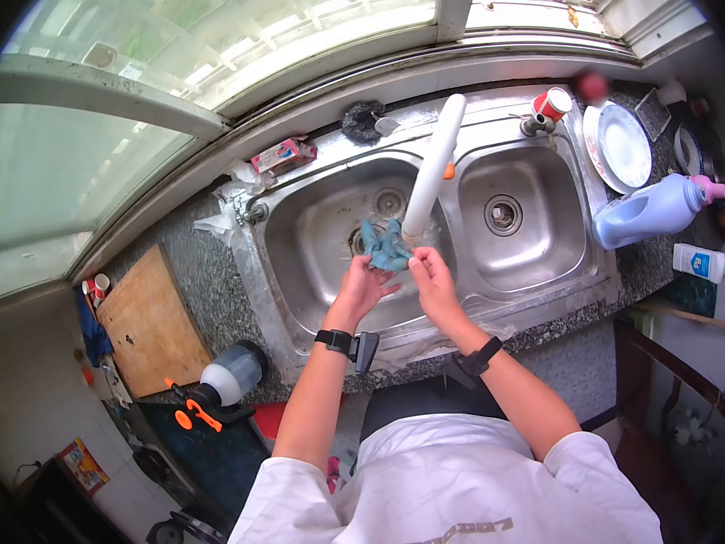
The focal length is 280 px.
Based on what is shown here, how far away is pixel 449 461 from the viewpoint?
30.8cm

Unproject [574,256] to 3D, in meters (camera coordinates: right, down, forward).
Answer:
(0.502, -0.040, 0.519)

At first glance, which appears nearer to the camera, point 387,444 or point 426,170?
point 426,170

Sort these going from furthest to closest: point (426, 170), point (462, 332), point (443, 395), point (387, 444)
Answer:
point (443, 395) > point (387, 444) > point (462, 332) > point (426, 170)

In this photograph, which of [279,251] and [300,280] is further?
[300,280]

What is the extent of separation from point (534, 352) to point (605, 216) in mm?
1066

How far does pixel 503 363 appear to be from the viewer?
13.98 inches

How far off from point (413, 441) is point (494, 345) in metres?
0.226

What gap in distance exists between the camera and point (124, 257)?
0.659m

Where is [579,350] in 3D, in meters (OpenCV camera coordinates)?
(1.244, 0.441, 1.192)

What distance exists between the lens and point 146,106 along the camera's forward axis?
0.248 meters

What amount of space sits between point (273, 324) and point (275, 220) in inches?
9.64

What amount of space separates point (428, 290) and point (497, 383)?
0.179 metres

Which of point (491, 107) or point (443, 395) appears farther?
point (443, 395)

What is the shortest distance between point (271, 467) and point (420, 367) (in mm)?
399

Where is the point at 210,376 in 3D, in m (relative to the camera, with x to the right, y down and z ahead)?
(-0.321, 0.219, 0.496)

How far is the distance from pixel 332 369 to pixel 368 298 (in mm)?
150

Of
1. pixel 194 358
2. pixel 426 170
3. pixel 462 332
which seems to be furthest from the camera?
pixel 194 358

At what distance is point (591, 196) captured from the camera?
0.446 m

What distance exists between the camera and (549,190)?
57.1cm

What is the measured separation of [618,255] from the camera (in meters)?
0.455

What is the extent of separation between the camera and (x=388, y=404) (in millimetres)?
619

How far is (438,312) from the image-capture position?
0.397m
